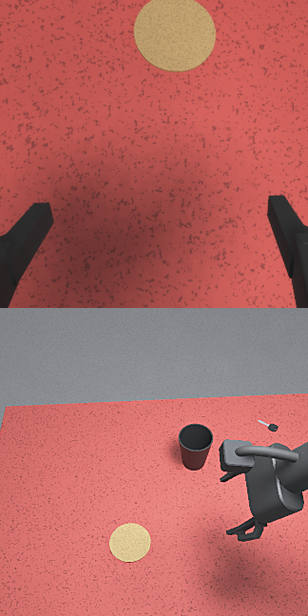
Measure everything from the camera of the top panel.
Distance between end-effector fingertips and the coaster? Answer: Approx. 10.1 inches
